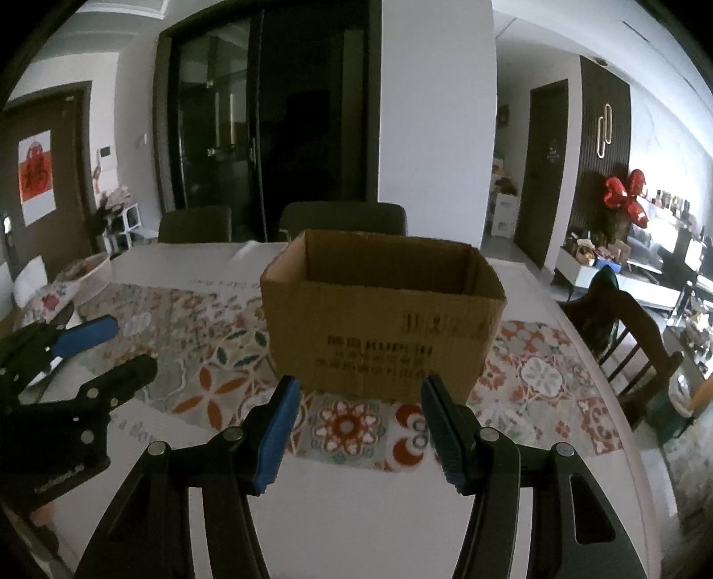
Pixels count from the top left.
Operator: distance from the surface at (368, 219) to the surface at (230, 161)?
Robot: Somewhere around 51.7 inches.
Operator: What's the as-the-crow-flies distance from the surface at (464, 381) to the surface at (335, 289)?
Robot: Estimated: 6.6 inches.
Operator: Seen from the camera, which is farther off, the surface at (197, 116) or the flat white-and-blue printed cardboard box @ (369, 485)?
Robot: I'd need a view that shows the flat white-and-blue printed cardboard box, and this one doesn't.
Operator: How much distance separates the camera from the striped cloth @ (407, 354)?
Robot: I can't answer that: there isn't a striped cloth in the photo.
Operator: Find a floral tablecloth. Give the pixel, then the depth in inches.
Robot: (201, 339), 15.7 inches
